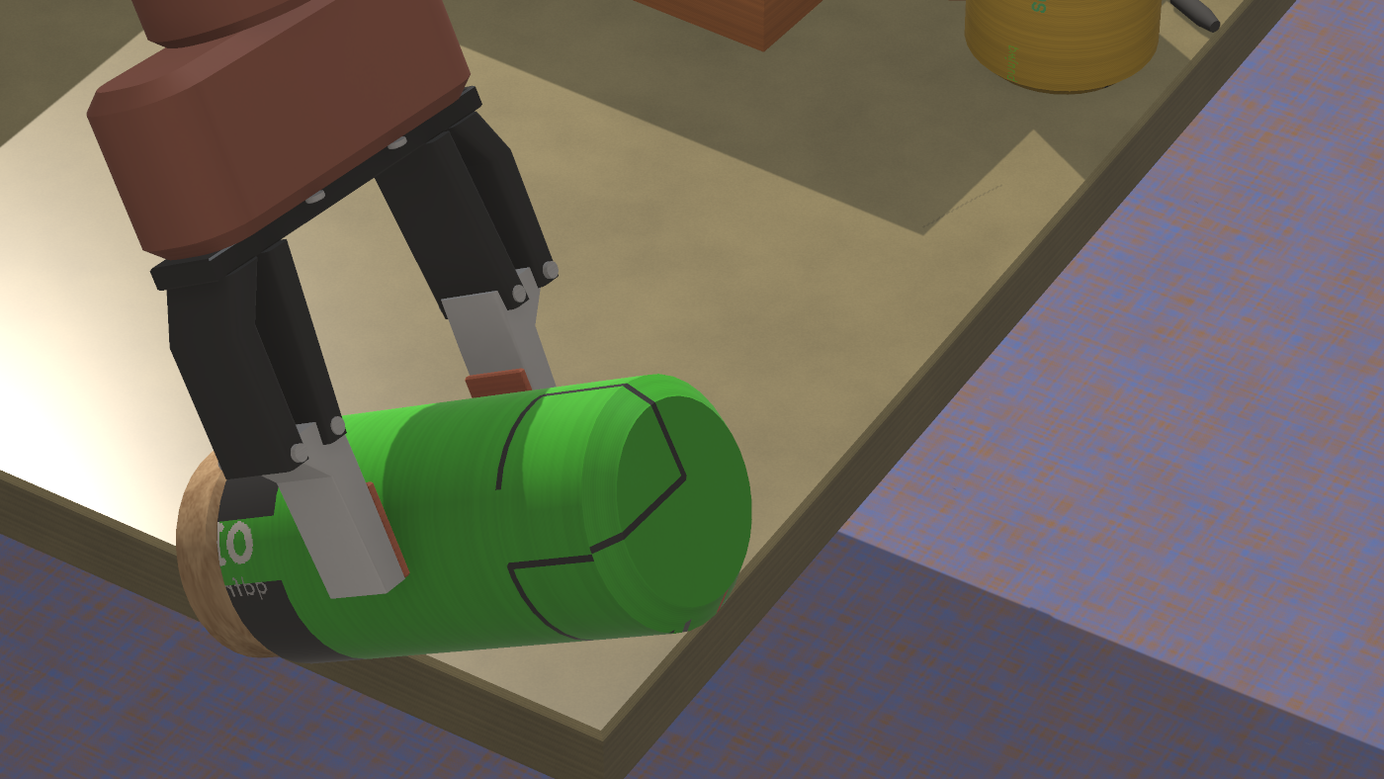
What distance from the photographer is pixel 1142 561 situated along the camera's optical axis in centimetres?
240.9

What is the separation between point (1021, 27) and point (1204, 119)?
4.052 ft

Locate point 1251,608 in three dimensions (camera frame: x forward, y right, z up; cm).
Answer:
(237.8, 31.5, -12.3)

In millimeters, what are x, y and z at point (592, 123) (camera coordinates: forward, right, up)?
(1522, -36, 96)

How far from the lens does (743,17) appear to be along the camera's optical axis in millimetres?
1550

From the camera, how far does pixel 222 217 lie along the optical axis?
1.002 m

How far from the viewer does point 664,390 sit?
1.031m

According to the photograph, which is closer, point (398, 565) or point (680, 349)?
point (398, 565)

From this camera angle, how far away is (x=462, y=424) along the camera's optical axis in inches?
41.28

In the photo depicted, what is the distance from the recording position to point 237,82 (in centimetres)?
100.7

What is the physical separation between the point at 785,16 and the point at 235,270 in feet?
1.892

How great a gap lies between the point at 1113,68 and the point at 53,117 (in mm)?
384

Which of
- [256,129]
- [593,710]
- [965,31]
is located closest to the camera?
[256,129]

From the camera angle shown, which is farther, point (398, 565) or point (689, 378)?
point (689, 378)

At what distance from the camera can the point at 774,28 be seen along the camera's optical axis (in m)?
1.554

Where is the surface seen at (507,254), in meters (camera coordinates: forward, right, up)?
(1.083, -0.047, 0.035)

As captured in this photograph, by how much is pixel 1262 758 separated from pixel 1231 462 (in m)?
0.243

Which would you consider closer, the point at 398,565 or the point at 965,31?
the point at 398,565

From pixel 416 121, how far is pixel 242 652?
156 mm

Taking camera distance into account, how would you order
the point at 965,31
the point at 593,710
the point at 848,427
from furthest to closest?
the point at 965,31
the point at 848,427
the point at 593,710

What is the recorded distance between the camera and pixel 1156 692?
2328mm

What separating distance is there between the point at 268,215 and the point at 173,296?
3.1 centimetres

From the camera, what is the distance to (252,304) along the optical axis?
1.011 m
